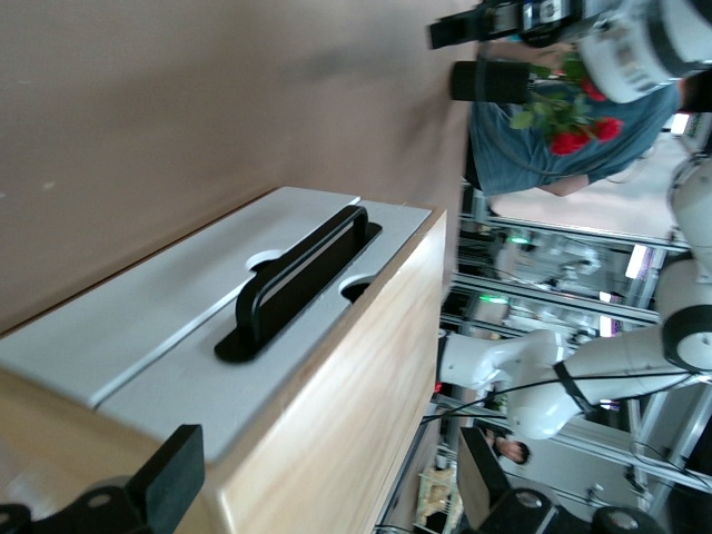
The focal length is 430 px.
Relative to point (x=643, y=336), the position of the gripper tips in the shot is lower.
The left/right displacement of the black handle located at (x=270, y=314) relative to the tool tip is 1.9 inches left.
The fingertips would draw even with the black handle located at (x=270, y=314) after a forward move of 4.7 inches.
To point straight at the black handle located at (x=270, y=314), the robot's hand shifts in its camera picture up.
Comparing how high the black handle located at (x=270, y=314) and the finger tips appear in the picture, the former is higher.
